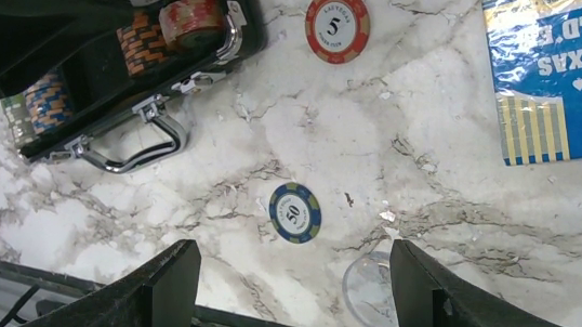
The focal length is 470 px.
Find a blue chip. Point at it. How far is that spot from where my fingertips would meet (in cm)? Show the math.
Where the fingertips would meet: at (296, 250), depth ≈ 14.9 cm
Blue chip: at (295, 214), depth ≈ 30.4 cm
Forward = object depth − fingertip depth = 30.4 − 14.9 = 15.5 cm
Right of the fingertips ≈ -0.6 cm
Down from the fingertips ≈ -0.3 cm
Total distance = √(forward² + right² + down²) = √(15.5² + (-0.6)² + (-0.3)²) = 15.5 cm
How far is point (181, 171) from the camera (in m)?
0.363
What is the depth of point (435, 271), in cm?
11.2
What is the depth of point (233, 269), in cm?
35.2
